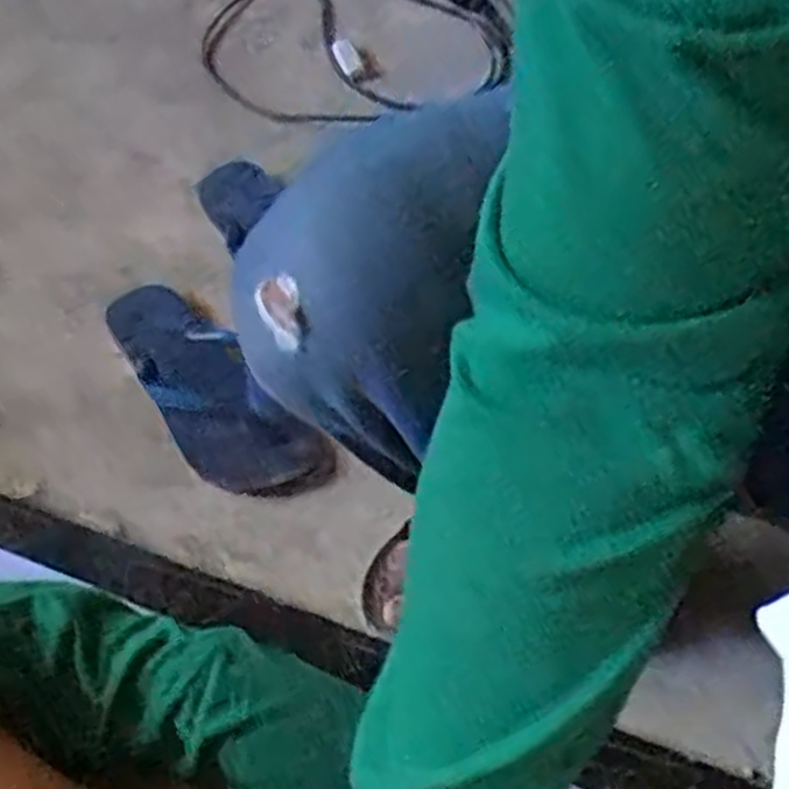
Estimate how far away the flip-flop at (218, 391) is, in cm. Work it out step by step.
Edges: (121, 296), (296, 495)
True span ≈ 23.5 cm
Span in the image = √((296 − 121)² + (495 − 296)²) = 265 px
Focal length ≈ 890 px
Depth = focal length × true span / span in the image = 890 × 23.5 / 265 = 78.9 cm
